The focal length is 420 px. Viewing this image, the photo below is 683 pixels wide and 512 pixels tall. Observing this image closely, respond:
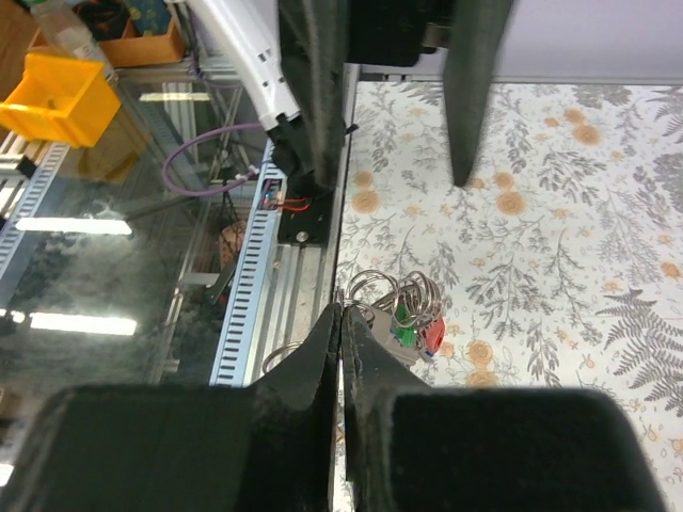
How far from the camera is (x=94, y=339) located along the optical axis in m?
0.528

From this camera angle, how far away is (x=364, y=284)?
1.737 feet

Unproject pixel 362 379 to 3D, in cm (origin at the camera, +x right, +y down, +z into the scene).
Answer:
(0.3, 2.3, 8.2)

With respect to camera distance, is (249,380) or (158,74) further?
(158,74)

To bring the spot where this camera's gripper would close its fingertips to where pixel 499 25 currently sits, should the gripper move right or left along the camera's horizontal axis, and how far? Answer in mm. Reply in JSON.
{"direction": "right", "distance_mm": 48}

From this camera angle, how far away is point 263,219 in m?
0.595

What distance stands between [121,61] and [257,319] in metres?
0.579

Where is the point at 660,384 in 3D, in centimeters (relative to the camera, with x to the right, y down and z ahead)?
(34.9, 13.7, 45.8)

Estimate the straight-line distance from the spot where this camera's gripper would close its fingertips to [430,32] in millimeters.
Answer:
125

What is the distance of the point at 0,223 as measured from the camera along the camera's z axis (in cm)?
61.1

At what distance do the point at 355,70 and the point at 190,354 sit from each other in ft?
1.760

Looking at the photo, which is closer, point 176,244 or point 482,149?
point 176,244

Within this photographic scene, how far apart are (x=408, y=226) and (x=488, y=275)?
0.406 ft

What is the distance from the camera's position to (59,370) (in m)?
0.512

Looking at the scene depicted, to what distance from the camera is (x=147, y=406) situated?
0.109 ft

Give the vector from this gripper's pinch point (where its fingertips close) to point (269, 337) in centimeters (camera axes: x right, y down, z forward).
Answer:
(-9.2, 7.6, 36.4)

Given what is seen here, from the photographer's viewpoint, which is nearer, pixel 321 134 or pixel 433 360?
pixel 321 134

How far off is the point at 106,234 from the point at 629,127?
31.41 inches

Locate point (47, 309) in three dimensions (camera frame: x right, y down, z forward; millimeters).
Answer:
(-398, 66, 552)

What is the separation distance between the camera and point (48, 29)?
0.641 m

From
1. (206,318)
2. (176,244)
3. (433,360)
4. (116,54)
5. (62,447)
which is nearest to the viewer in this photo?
(62,447)

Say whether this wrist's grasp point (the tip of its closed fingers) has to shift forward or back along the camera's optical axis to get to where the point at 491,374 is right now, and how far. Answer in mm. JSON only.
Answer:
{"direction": "forward", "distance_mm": 326}

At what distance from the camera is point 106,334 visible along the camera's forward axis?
530mm

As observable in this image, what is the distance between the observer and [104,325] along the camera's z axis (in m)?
0.536

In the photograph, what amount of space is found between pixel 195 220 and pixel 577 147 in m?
0.574

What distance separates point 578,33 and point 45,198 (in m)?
0.891

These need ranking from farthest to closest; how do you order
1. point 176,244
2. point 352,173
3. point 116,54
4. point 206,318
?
1. point 116,54
2. point 352,173
3. point 176,244
4. point 206,318
